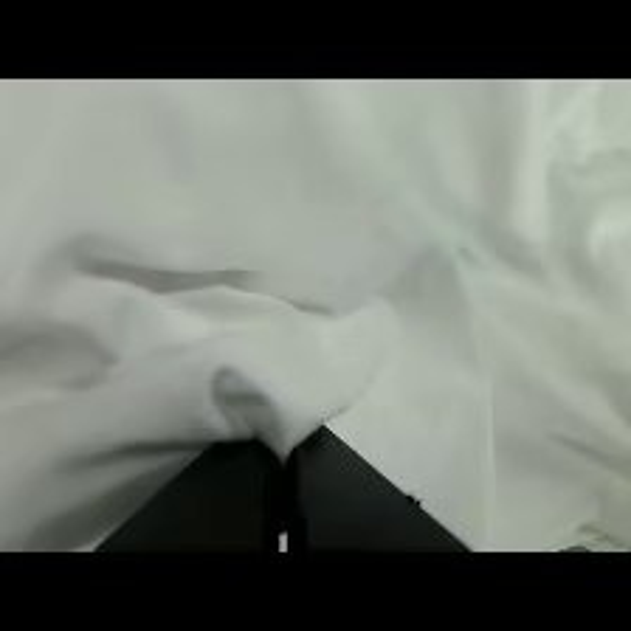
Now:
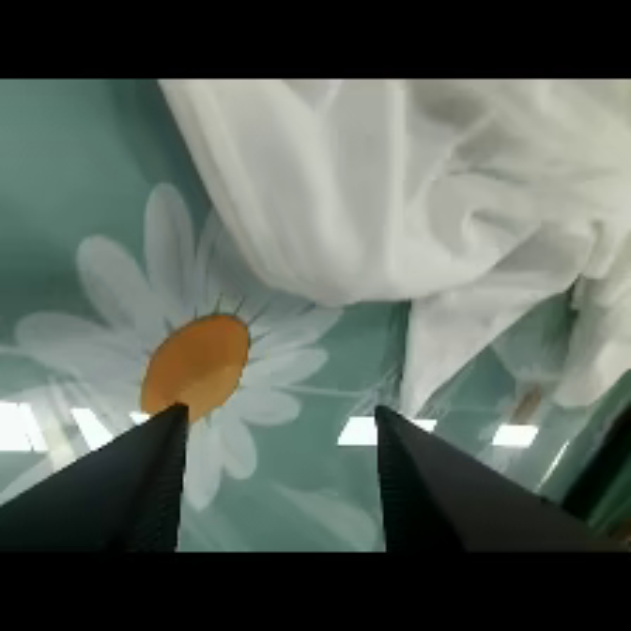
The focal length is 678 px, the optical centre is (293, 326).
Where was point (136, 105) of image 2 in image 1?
out of view
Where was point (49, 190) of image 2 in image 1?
out of view
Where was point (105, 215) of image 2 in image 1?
out of view
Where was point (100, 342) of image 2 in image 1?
out of view
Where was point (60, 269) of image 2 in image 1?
out of view
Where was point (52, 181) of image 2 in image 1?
out of view
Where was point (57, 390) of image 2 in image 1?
out of view
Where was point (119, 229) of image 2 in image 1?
out of view
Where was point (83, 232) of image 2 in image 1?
out of view
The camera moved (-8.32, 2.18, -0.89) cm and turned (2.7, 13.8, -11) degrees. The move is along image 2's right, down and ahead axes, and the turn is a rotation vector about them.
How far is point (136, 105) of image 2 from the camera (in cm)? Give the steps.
Match in image 1: out of view, so can't triangulate
Depth by eye ≈ 14.4 cm
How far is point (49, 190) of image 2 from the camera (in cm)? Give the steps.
Match in image 1: out of view, so can't triangulate
Depth by eye ≈ 13.9 cm
